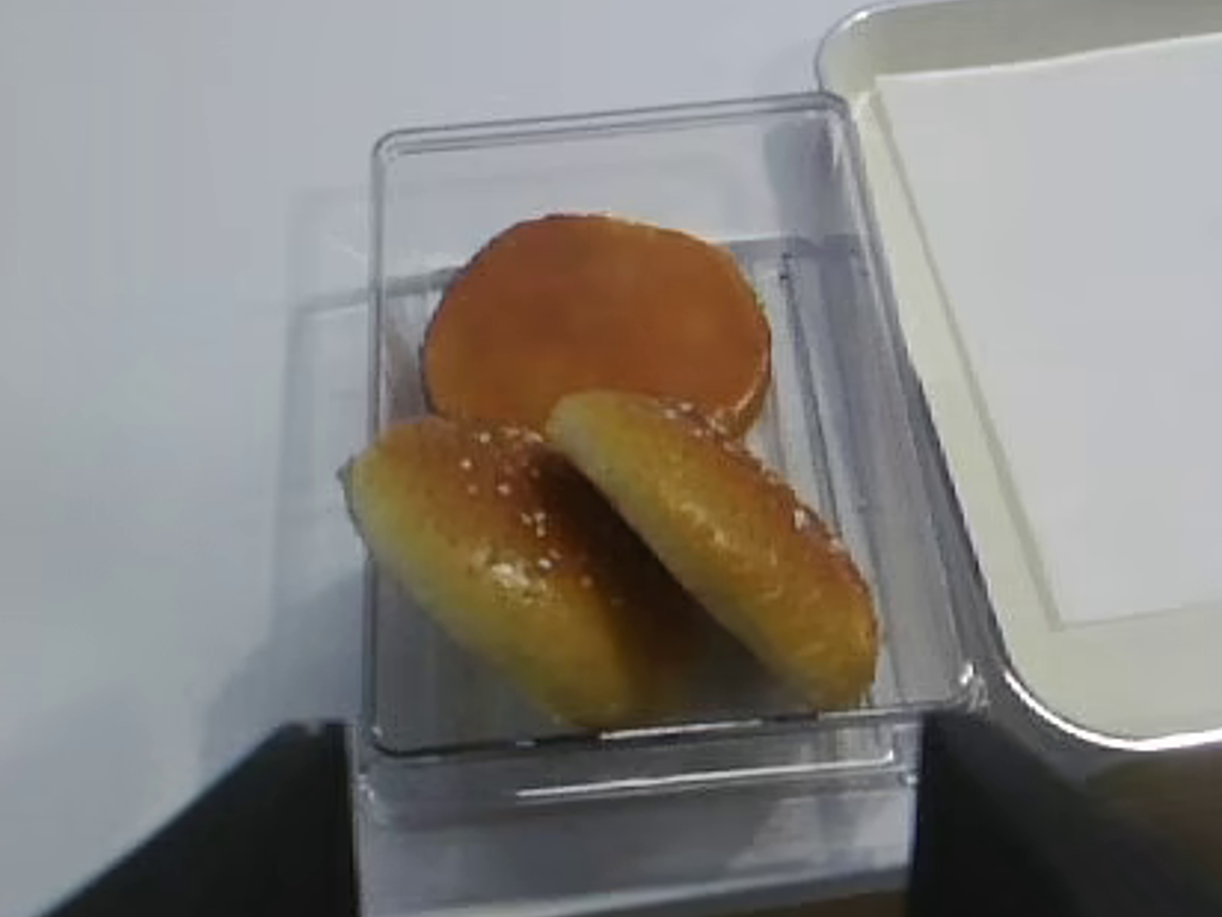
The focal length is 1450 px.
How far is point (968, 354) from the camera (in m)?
0.413
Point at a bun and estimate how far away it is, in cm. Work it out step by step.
Location: (725, 526)
Opposite edges: (591, 393), (874, 676)
Apparent span = sqrt((874 - 591)^2 + (676 - 393)^2) = 400 px
True span ≈ 8.6 cm
Depth = focal length * true span / apparent span = 1450 * 8.6 / 400 = 31.2 cm
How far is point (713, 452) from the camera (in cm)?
30.3
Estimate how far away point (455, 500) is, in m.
0.301
